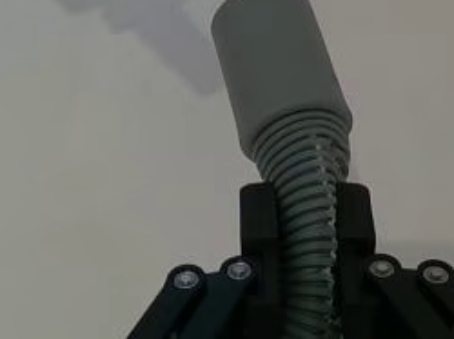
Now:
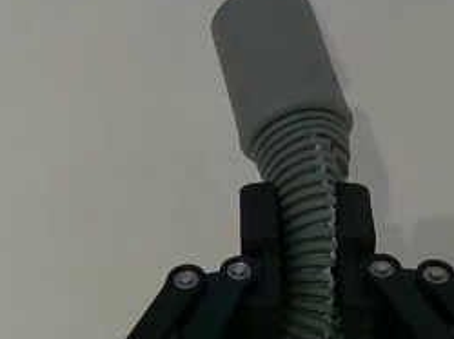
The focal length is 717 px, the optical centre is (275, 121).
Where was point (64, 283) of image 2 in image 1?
out of view
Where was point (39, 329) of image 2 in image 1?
out of view
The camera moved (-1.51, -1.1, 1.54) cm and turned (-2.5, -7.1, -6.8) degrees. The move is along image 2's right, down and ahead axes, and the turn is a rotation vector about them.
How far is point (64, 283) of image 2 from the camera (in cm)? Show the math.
In image 1: out of view, so can't triangulate
Estimated depth ≈ 28.3 cm
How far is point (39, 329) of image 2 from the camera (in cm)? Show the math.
In image 1: out of view, so can't triangulate
Estimated depth ≈ 26.8 cm
